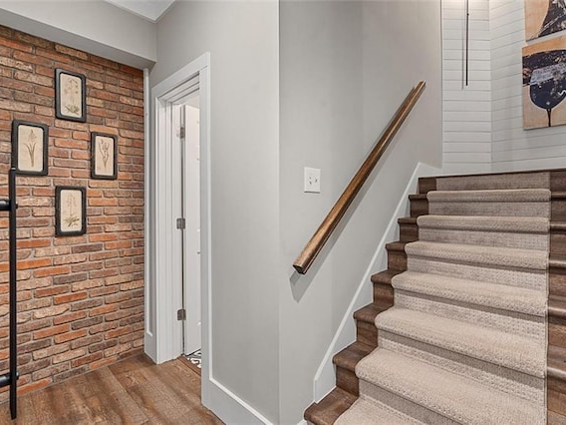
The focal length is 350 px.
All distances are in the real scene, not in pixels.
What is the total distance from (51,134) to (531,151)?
4037 millimetres

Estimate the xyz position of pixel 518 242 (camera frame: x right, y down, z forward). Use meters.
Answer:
(1.37, 0.18, 1.99)

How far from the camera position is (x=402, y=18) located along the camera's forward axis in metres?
2.65

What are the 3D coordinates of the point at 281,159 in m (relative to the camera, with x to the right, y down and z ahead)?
(-0.01, -0.25, 1.64)

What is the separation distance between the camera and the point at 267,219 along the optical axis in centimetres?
170

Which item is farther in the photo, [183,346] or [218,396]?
[183,346]

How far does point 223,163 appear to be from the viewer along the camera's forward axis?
1994 millimetres

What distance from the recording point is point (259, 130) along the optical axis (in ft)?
5.73

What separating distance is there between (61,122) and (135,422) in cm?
197

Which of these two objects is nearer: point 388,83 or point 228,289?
point 228,289

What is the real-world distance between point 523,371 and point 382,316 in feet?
2.23

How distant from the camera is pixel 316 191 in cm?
181

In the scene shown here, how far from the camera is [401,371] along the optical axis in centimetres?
166

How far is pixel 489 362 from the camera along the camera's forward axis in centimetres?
152

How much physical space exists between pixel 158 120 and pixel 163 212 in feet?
2.33

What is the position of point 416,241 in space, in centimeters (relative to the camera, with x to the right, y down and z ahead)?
(92, 20, 240)

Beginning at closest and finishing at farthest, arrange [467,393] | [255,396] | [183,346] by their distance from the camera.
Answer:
[467,393], [255,396], [183,346]

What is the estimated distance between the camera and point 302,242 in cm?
174

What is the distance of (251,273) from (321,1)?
1.47 m

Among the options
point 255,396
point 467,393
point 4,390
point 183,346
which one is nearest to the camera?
point 467,393

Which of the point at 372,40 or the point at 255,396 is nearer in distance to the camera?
the point at 255,396

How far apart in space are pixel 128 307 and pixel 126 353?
1.16 feet

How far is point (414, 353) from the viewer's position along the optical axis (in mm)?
1772
